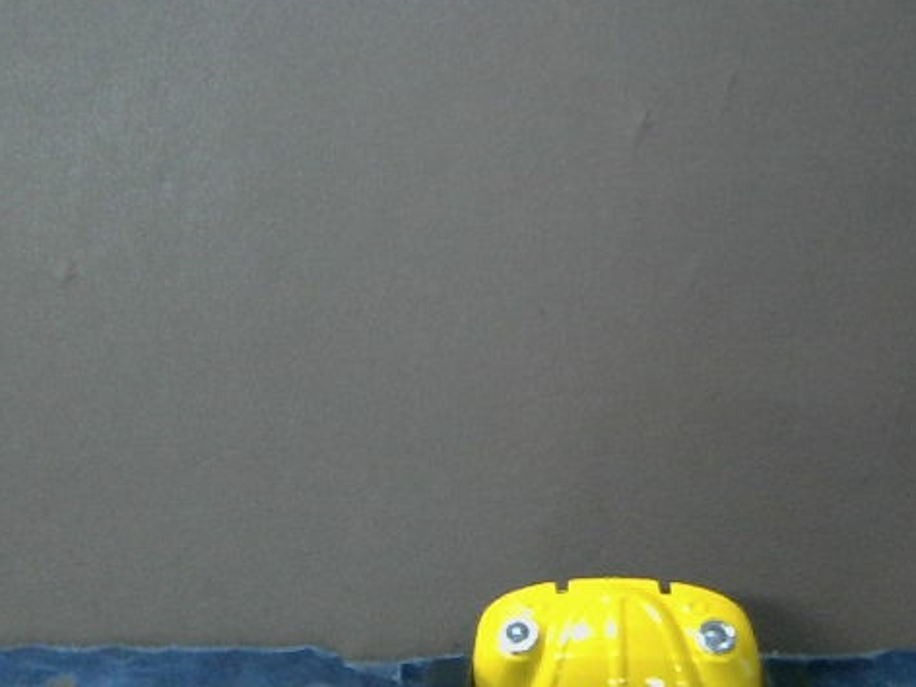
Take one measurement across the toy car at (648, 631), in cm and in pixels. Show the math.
Physical size ≈ 4.6 cm
Endpoints: (474, 631), (753, 631)
Size in the image = 753 - 474 = 279 px
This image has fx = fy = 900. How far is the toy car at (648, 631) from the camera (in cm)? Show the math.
Depth = focal length · physical size / size in the image = 900 · 4.6 / 279 = 14.8 cm
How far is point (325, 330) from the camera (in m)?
0.185
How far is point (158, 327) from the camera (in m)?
0.188
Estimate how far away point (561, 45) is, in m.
0.189
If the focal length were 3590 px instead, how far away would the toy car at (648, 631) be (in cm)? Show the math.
Depth = focal length · physical size / size in the image = 3590 · 4.6 / 279 = 59.2 cm
